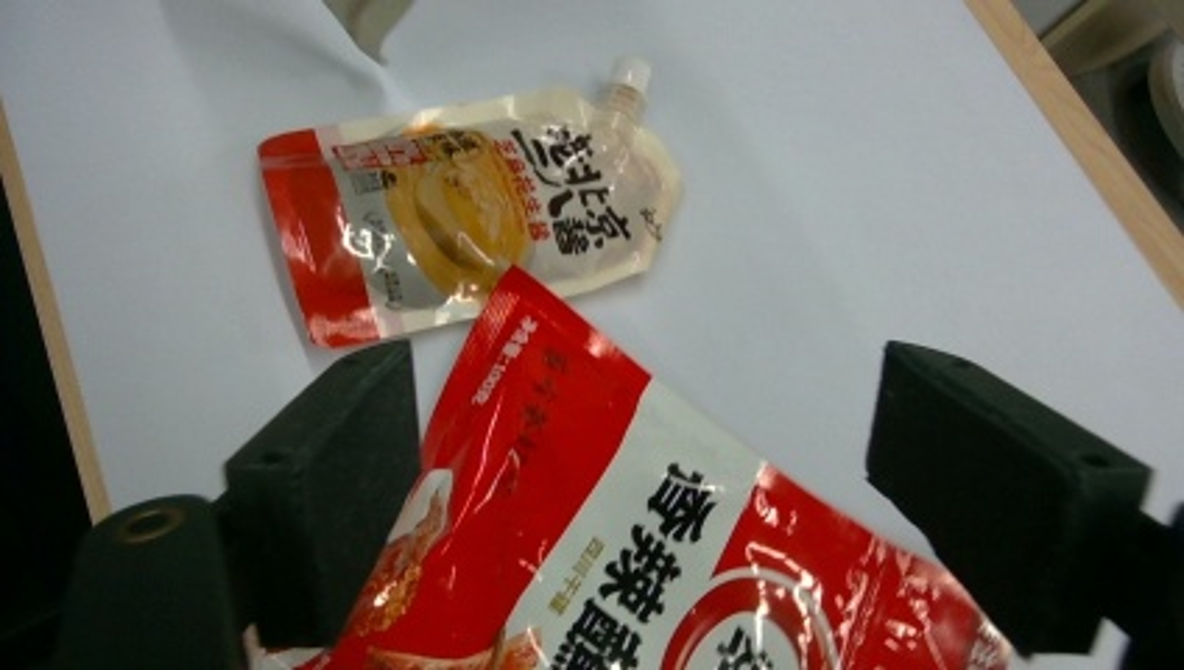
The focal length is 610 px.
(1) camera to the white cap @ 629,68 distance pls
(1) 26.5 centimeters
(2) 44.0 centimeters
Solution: (1) 26.5 centimeters
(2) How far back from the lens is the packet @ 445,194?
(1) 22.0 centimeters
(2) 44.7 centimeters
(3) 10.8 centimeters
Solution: (1) 22.0 centimeters
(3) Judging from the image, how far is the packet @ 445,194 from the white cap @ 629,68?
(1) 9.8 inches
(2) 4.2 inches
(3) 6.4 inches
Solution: (2) 4.2 inches
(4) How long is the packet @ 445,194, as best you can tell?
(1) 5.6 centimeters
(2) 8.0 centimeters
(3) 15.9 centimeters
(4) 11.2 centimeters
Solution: (3) 15.9 centimeters
